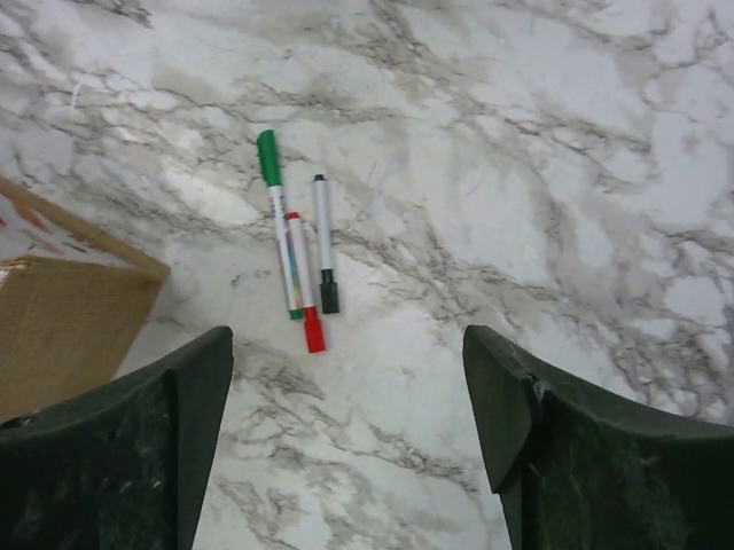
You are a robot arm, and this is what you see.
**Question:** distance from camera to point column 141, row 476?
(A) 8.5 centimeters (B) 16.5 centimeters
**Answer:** A

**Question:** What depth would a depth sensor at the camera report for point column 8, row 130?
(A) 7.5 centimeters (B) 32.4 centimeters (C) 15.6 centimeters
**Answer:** B

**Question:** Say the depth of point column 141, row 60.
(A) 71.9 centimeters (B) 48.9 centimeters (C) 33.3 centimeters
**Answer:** C

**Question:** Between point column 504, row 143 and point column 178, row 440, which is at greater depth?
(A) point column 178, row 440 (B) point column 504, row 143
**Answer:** B

